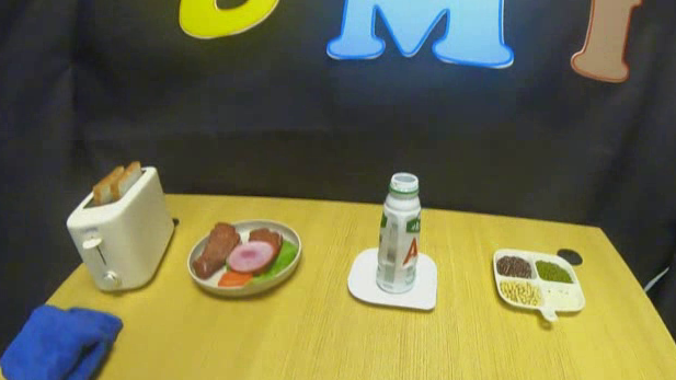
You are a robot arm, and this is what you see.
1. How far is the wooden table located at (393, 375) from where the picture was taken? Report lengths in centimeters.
37.6cm
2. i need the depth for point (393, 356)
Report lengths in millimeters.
406mm
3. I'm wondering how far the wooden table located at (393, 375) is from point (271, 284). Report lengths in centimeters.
25.3cm
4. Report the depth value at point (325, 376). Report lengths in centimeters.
38.1cm
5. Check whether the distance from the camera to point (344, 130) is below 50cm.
Nope
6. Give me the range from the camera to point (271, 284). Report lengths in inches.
21.2in
